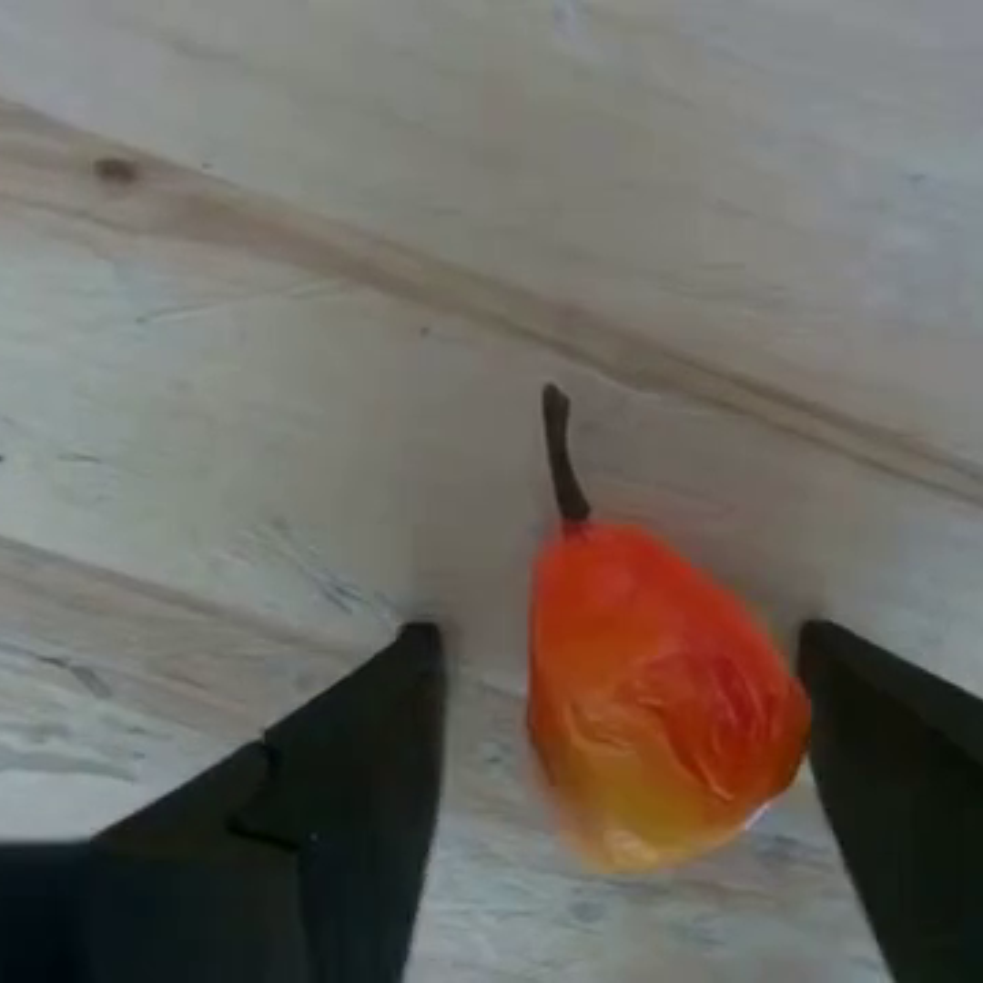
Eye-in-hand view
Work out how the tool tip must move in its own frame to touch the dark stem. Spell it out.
One centimetre left, two centimetres up and zero centimetres back
